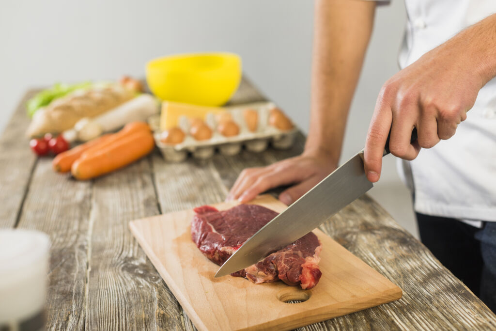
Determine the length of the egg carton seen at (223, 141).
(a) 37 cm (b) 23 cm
(b)
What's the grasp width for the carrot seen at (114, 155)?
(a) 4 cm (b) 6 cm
(a)
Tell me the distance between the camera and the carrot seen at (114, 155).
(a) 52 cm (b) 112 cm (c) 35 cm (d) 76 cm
(b)
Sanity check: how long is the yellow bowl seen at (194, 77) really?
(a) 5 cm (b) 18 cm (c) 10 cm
(b)
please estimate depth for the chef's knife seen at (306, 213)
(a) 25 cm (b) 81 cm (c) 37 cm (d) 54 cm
(b)
